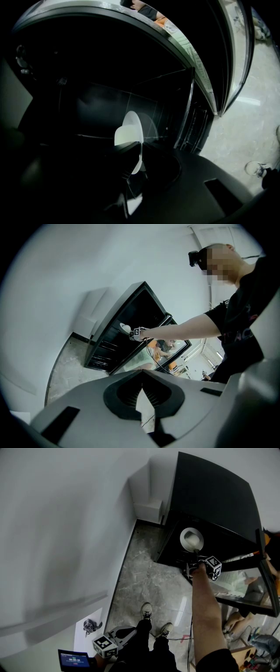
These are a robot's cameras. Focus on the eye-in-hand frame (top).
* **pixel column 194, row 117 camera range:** 50.2 centimeters
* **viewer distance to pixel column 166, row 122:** 52.8 centimeters
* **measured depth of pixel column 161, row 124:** 50.6 centimeters
